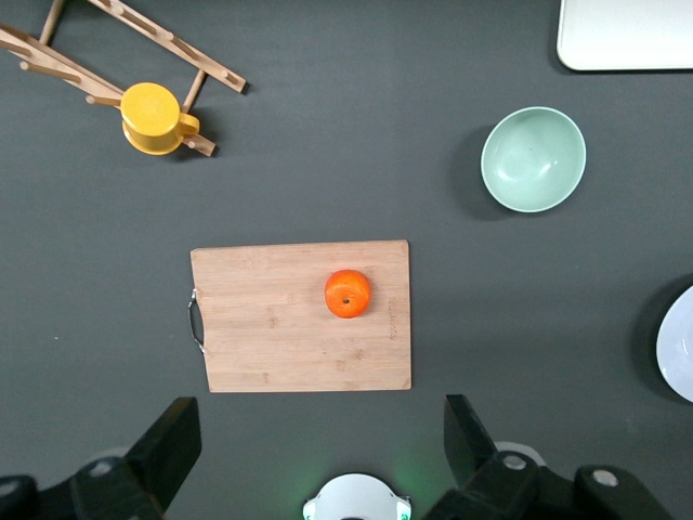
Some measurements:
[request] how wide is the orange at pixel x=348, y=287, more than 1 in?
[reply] yes
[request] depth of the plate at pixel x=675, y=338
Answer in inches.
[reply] The camera is 24 in from the plate at pixel x=675, y=338.
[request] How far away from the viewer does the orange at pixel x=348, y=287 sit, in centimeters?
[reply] 58 cm, roughly.
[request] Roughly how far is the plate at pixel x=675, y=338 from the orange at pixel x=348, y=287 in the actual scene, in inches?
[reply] The distance is about 19 in.
